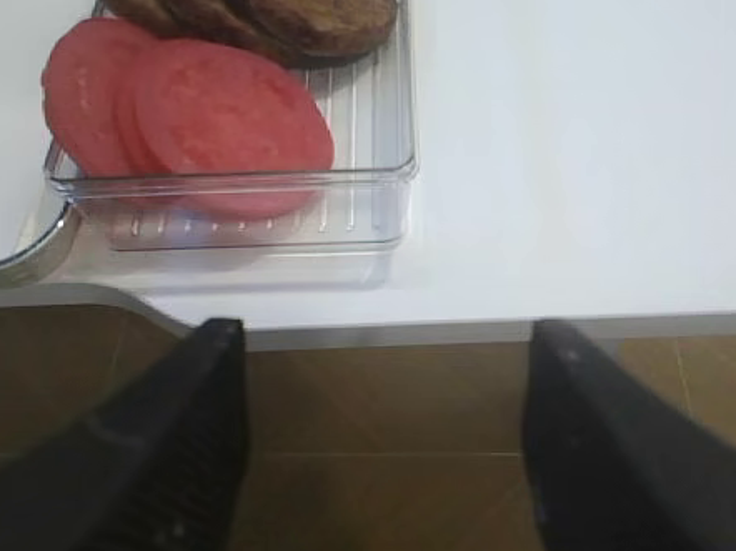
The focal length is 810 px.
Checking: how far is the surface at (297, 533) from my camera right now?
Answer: 111.7 cm
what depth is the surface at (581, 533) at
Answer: 9.6 cm
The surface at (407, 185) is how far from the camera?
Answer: 32.9 cm
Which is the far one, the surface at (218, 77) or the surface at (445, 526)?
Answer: the surface at (445, 526)
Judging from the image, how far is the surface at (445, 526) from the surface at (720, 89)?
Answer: 85.3 cm
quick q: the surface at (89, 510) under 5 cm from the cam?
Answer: no
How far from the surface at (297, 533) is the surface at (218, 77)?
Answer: 89.7 cm
